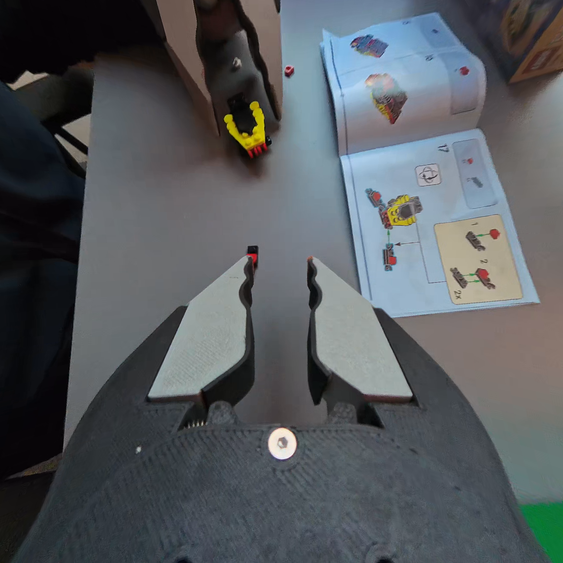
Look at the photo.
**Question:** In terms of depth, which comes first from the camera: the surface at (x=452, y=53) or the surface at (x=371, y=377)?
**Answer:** The surface at (x=371, y=377).

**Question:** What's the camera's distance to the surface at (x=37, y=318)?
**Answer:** 231 mm.

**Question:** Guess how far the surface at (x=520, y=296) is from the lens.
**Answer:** 151 mm.

